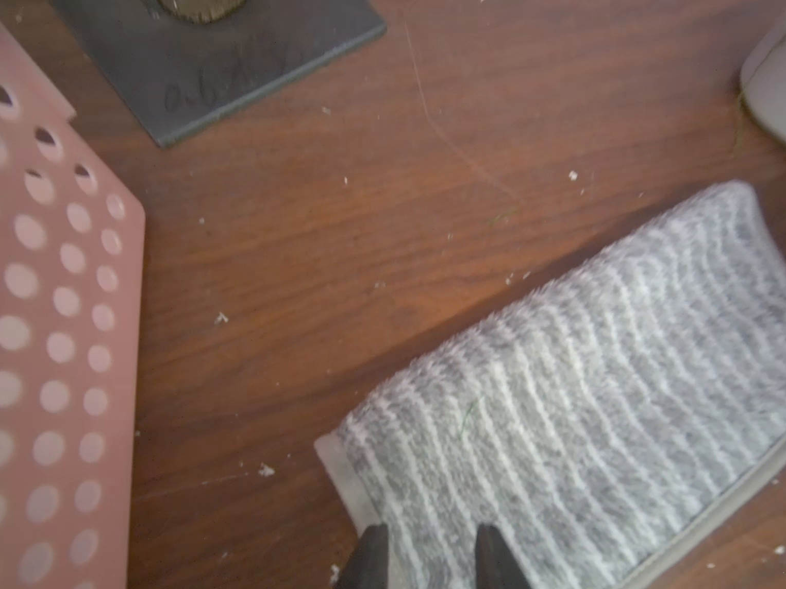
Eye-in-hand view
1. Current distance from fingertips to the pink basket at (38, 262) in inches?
Approximately 5.4 inches.
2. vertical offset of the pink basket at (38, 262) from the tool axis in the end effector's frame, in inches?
2.2 inches up.
